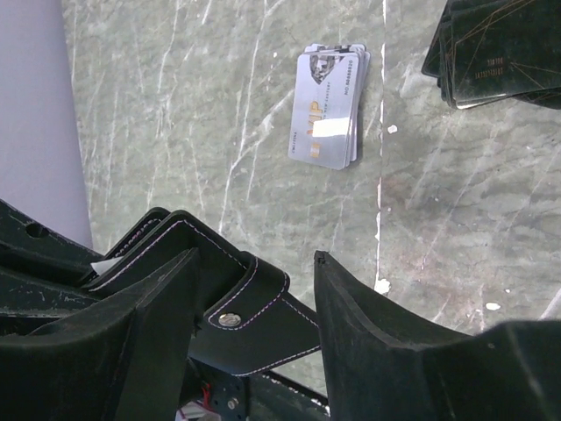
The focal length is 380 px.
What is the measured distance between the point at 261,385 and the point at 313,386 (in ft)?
0.24

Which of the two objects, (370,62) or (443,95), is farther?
(370,62)

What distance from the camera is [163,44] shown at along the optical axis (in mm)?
427

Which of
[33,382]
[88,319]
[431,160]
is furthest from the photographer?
[431,160]

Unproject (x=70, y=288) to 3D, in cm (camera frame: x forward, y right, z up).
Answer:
(15.8, -8.9, -3.3)

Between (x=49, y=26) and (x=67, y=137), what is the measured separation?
0.17 metres

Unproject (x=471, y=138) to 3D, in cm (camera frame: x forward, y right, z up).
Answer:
(25.4, 12.6, 4.8)

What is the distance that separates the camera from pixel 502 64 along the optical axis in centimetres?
23.0

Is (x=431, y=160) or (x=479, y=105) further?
(x=431, y=160)

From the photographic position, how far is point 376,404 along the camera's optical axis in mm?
61

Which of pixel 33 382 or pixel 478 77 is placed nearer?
pixel 33 382

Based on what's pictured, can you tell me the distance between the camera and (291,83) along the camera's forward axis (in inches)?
13.09

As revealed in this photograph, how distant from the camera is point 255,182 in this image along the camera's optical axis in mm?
379

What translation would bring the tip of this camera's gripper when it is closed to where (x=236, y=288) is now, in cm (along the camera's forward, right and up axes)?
(0.8, -0.8, -1.4)

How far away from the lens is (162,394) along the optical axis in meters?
0.10

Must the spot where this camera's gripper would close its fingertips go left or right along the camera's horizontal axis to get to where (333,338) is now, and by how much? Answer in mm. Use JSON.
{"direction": "right", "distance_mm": 24}

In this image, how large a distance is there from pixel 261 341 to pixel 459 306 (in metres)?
0.17

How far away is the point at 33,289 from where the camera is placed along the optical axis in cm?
15.2

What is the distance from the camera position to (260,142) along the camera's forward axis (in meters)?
0.36

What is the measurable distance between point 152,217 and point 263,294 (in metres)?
0.06

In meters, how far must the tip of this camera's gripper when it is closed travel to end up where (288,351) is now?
0.07

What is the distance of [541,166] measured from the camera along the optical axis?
23.4cm

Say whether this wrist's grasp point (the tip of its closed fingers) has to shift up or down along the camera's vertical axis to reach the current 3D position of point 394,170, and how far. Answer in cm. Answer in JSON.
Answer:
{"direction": "up", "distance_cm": 4.8}

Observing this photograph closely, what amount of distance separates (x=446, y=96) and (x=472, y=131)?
0.095 ft

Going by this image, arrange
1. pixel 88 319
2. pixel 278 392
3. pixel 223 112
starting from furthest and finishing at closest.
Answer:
pixel 278 392 → pixel 223 112 → pixel 88 319

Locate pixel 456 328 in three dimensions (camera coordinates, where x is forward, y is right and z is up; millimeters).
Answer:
(284, 130, -87)

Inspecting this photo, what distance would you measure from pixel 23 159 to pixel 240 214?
399mm
